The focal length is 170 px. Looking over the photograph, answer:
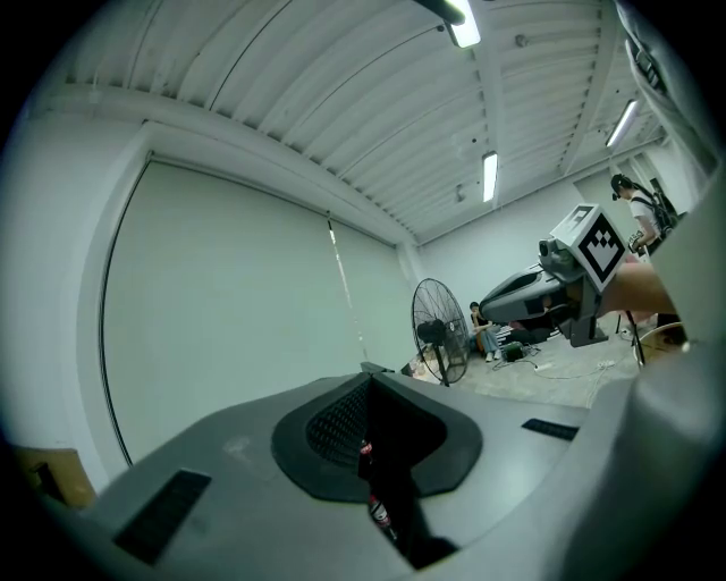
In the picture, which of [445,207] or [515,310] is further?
[445,207]

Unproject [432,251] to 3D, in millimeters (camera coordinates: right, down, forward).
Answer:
(1488, -823, 3526)

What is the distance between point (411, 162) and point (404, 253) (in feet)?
5.08

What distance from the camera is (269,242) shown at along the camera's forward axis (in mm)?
1090

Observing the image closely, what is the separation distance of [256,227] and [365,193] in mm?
1464

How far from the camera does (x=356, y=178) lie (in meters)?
1.74

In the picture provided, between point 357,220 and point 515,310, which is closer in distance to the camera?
point 515,310

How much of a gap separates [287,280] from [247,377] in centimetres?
65.0

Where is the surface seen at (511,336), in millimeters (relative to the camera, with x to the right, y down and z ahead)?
(2340, 756, 2189)

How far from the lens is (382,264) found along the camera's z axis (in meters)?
2.40

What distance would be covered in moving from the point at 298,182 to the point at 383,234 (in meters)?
1.59

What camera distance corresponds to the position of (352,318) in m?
1.52

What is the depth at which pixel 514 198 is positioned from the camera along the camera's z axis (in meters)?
2.46

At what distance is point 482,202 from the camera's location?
2.75 m

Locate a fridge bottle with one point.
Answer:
[380,518]

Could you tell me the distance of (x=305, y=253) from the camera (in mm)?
1338

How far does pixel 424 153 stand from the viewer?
1.55 m

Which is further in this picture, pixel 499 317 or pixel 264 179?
pixel 264 179
